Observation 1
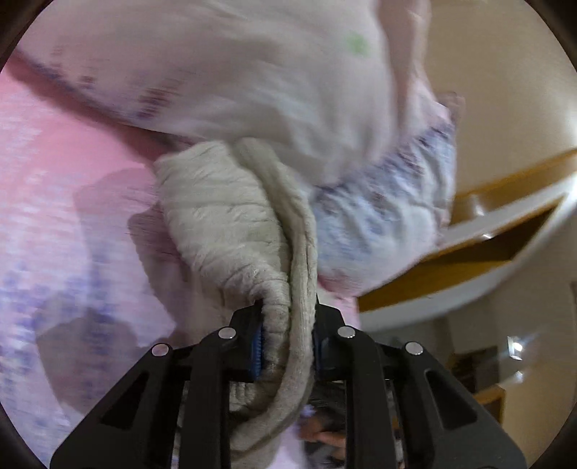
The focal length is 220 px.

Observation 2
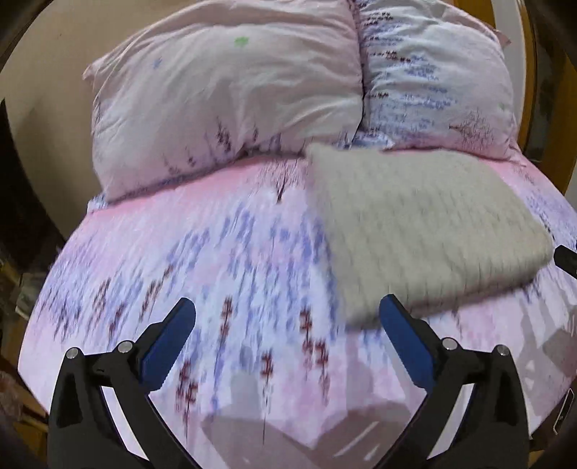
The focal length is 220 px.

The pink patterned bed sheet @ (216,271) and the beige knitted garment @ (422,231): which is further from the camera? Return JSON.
{"estimate": "pink patterned bed sheet"}
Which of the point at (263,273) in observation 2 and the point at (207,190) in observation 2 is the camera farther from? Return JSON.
{"estimate": "point at (207,190) in observation 2"}
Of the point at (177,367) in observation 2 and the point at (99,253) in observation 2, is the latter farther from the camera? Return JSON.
{"estimate": true}
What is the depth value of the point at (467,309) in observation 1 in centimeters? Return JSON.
{"estimate_cm": 271.5}
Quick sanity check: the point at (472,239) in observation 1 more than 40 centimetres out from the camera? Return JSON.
{"estimate": true}
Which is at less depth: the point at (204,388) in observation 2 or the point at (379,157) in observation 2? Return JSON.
{"estimate": "point at (204,388) in observation 2"}
